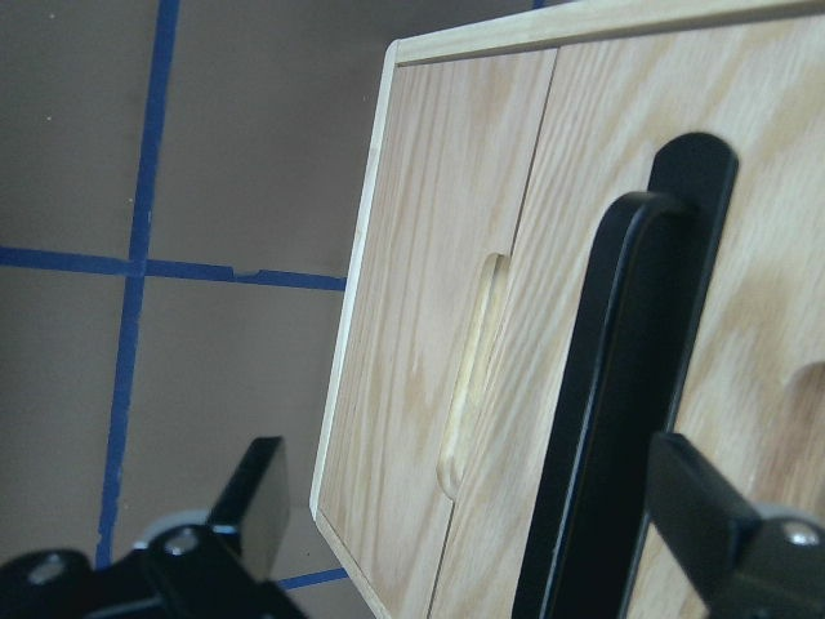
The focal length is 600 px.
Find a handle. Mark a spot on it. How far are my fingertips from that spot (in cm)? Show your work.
Where the fingertips would meet: pixel (466, 454), depth ≈ 15.9 cm
Handle: pixel (658, 235), depth ≈ 18.3 cm
Forward = object depth − fingertip depth = 18.3 − 15.9 = 2.4 cm
Right of the fingertips ≈ 6.0 cm
Down from the fingertips ≈ -6.0 cm
Distance = √(forward² + right² + down²) = √(2.4² + 6.0² + (-6.0)²) = 8.8 cm
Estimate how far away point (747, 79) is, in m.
0.183
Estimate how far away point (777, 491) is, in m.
0.174
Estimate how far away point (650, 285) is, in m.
0.185
